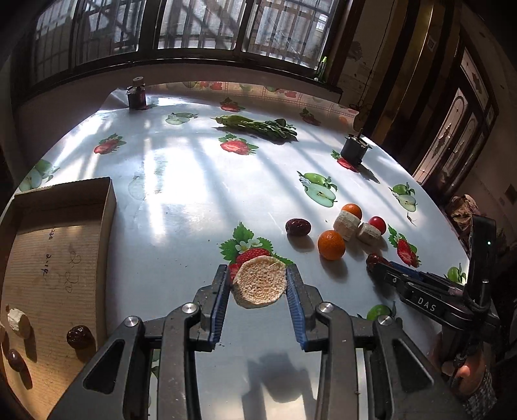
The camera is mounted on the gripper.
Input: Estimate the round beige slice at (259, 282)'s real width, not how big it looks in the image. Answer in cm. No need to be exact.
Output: The real-world width of the round beige slice at (259, 282) is close to 3 centimetres.
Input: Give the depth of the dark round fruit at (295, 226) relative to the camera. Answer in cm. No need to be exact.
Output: Looking through the camera, the dark round fruit at (295, 226) is about 23 centimetres away.
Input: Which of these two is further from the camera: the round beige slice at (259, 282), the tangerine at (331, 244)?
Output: As for the round beige slice at (259, 282) and the tangerine at (331, 244), the farther away is the tangerine.
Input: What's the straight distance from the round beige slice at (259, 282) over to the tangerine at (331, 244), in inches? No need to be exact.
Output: Taking depth into account, the round beige slice at (259, 282) and the tangerine at (331, 244) are 5 inches apart.
